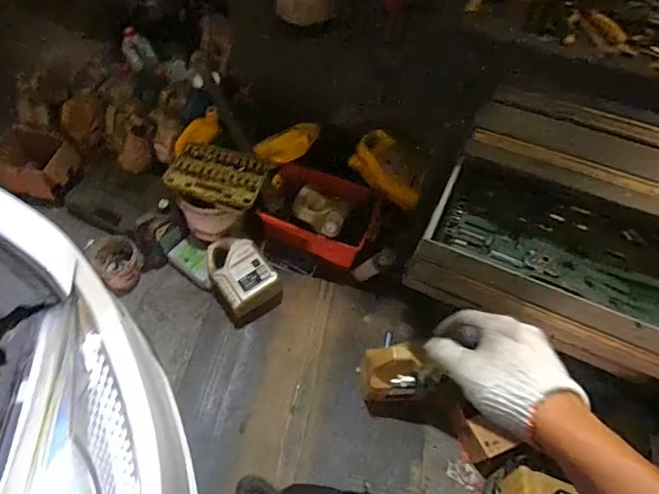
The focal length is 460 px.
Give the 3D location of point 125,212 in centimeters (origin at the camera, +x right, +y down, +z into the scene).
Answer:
(-83.3, -14.3, 174.3)

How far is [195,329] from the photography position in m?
1.544

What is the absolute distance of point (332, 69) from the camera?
1624mm

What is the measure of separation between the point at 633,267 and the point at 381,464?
81.9 centimetres

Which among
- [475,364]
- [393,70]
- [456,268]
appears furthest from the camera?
[393,70]

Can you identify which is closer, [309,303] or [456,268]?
[456,268]

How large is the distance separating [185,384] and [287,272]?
20.66 inches

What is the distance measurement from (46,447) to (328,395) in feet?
3.423

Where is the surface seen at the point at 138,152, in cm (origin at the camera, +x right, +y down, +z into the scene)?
(-80.2, -39.7, 180.6)

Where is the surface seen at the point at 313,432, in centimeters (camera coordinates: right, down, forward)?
(-5.5, 56.1, 139.0)

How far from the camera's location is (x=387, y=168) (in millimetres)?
1669

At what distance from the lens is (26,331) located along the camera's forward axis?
1.935 ft

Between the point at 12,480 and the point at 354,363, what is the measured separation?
1120mm

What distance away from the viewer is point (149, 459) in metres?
0.577

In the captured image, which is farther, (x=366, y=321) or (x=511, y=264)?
(x=366, y=321)

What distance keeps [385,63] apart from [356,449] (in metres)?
1.219

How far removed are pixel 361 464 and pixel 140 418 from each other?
914 mm

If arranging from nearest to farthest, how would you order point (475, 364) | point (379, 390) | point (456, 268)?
point (475, 364) < point (456, 268) < point (379, 390)

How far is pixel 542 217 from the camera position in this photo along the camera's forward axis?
127.1 centimetres

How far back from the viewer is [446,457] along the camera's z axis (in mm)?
1418

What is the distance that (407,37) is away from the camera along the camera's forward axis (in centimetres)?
148.2

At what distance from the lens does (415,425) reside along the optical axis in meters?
1.436
